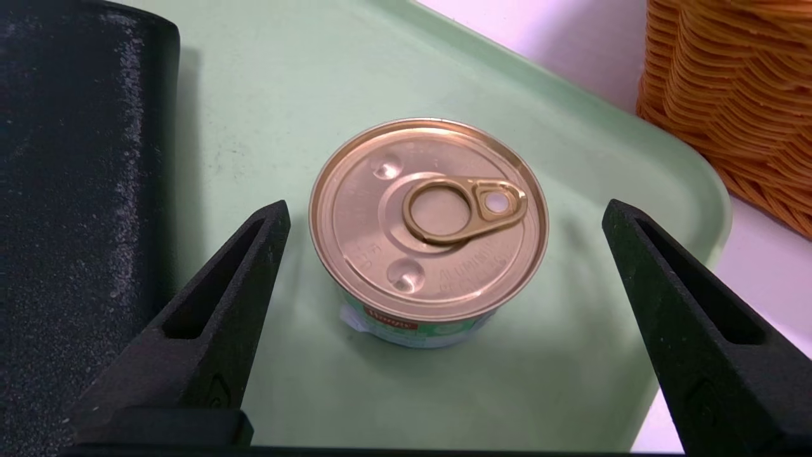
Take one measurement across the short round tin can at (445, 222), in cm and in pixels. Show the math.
Actual size ≈ 6.5 cm
Endpoints: (326, 268), (540, 187)
Size in pixels = √((540 − 326)² + (268 − 187)²) = 229 px
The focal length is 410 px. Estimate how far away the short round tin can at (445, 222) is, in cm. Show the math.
Depth = focal length × actual size / size in pixels = 410 × 6.5 / 229 = 11.6 cm
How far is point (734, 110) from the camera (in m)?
0.138
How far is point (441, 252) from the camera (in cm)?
11.1
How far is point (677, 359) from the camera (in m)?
0.083
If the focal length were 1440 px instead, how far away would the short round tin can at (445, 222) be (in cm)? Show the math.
Depth = focal length × actual size / size in pixels = 1440 × 6.5 / 229 = 40.9 cm
